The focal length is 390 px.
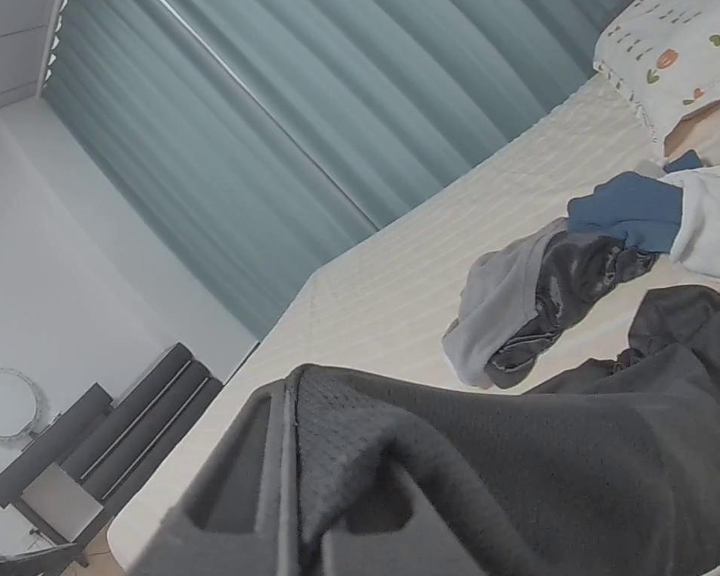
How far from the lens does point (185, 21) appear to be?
158.5 cm

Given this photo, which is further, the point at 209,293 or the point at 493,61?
the point at 209,293

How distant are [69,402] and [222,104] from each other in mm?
2302

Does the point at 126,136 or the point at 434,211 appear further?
the point at 126,136

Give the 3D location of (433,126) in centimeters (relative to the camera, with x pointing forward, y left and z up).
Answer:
(160.4, -33.8, 67.8)

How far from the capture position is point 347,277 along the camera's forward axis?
1.518 meters

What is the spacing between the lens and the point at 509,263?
22.52 inches

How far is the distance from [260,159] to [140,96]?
955 millimetres

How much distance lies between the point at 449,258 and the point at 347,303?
1.364 ft

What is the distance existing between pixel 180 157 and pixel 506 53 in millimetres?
1956

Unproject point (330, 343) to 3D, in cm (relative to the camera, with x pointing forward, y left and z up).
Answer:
(114.5, 8.1, -16.0)

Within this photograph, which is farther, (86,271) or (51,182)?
(86,271)

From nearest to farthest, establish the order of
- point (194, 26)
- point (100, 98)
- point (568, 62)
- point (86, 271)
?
point (568, 62) → point (194, 26) → point (100, 98) → point (86, 271)

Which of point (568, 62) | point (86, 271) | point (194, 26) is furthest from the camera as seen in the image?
point (86, 271)

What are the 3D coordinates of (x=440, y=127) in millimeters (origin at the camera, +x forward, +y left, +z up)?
(1598, -366, 668)

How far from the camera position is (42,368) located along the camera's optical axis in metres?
2.252

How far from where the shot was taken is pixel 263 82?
170.5 cm

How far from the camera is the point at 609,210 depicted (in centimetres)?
50.2

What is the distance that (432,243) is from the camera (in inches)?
45.74

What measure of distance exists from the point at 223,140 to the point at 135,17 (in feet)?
3.072

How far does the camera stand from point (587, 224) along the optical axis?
0.538 m

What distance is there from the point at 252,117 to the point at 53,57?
194.7 centimetres

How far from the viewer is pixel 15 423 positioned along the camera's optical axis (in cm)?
202.7
